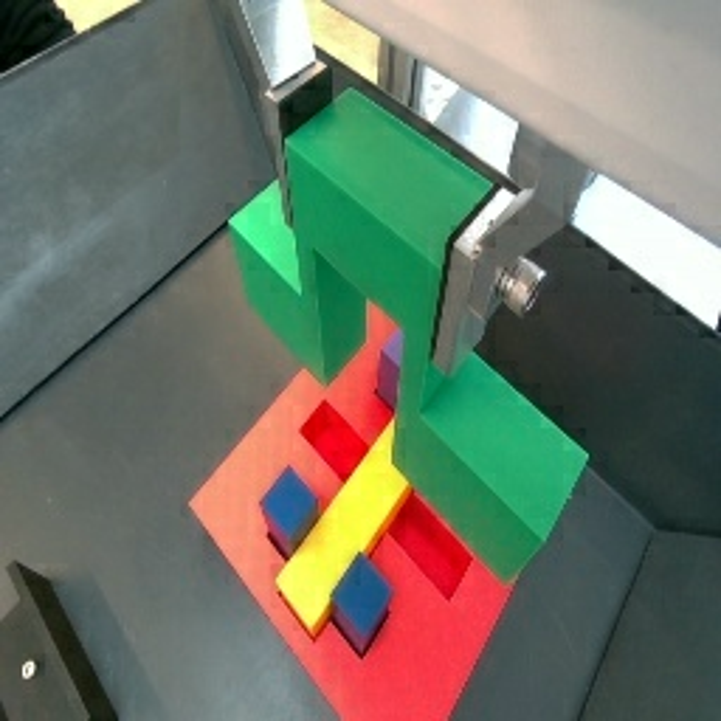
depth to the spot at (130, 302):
51 centimeters
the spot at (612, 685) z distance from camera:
35 centimeters
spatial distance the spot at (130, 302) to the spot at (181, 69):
22 centimeters
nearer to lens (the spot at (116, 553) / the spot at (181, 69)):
the spot at (116, 553)
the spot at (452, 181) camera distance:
13 centimeters
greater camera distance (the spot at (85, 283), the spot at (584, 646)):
the spot at (85, 283)
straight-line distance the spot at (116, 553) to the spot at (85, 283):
23 centimeters
